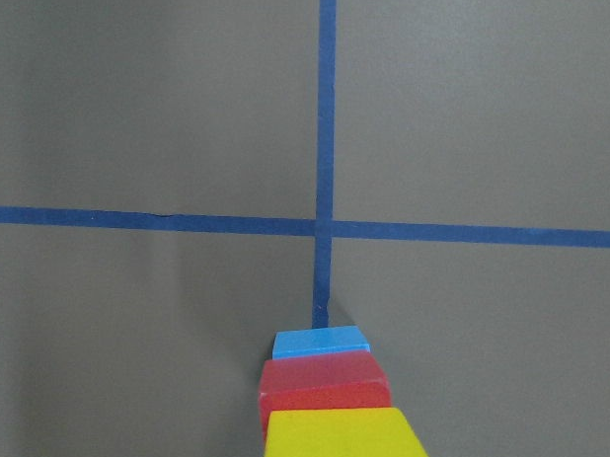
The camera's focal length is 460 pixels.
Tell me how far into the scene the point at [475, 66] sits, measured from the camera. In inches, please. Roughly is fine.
11 inches

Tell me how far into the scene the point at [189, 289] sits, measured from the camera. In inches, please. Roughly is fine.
11 inches

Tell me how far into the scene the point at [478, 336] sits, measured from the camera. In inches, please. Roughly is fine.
11 inches

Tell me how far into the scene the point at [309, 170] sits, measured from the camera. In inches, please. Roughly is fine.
11 inches

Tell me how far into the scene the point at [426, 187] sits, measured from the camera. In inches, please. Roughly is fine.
11 inches

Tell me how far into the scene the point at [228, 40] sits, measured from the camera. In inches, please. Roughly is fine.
11 inches

